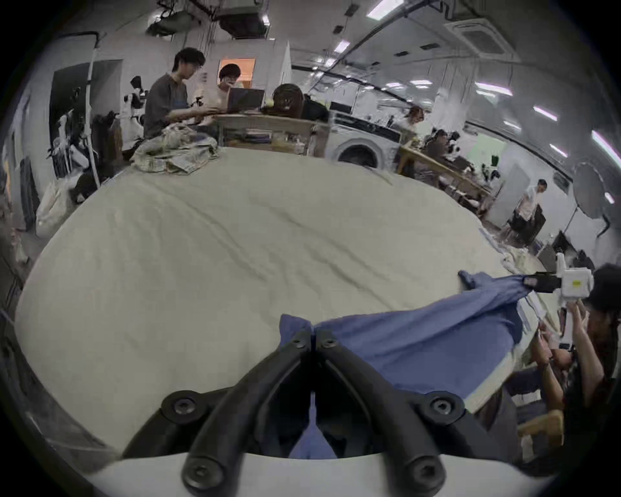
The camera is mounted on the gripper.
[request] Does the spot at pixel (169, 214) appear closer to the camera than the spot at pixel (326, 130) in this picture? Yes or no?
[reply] yes
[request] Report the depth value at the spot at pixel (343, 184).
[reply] about 657 mm
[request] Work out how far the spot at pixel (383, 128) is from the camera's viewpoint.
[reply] about 1159 mm
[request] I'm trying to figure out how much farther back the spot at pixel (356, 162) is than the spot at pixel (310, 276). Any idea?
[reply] about 1086 mm
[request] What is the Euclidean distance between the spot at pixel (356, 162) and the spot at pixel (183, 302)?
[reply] about 1516 mm
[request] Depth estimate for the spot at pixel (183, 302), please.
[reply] about 211 mm
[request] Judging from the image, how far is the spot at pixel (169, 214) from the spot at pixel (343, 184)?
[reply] about 571 mm
